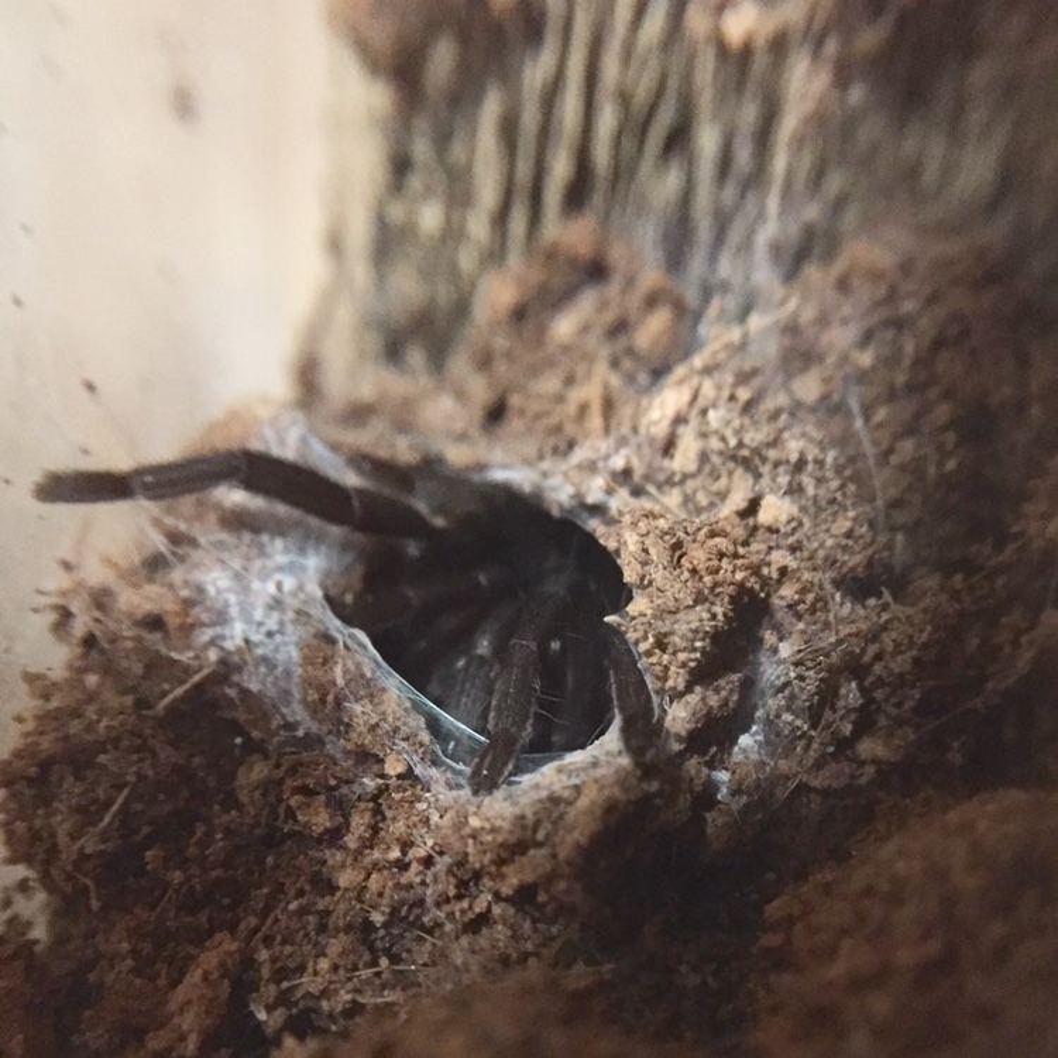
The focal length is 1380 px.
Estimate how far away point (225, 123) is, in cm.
17.6
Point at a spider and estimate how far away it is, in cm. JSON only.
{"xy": [453, 597], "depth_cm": 16.4}
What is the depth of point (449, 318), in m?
0.17
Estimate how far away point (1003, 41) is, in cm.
13.2
